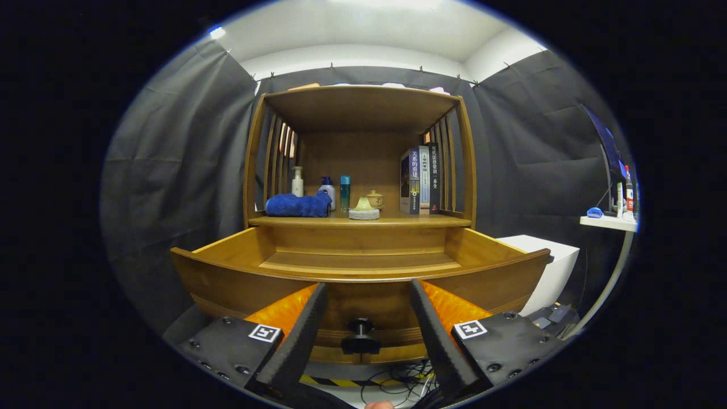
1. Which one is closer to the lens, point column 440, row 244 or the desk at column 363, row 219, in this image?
desk at column 363, row 219
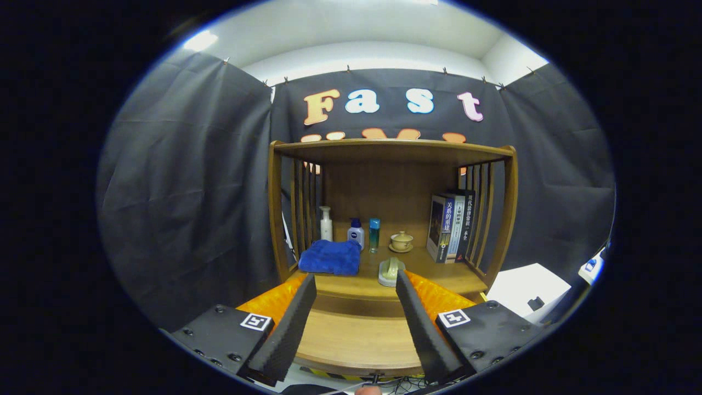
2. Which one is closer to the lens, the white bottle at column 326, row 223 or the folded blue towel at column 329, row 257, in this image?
folded blue towel
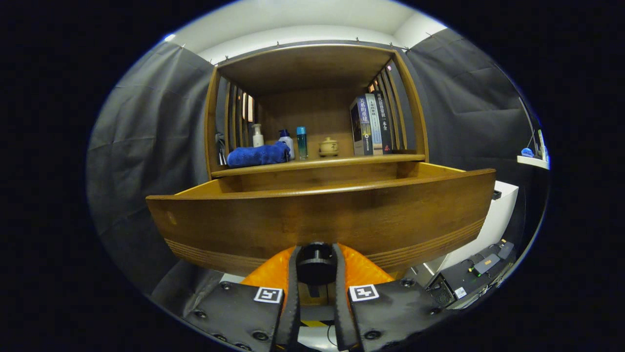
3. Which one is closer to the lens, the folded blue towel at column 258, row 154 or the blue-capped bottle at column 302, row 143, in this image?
folded blue towel
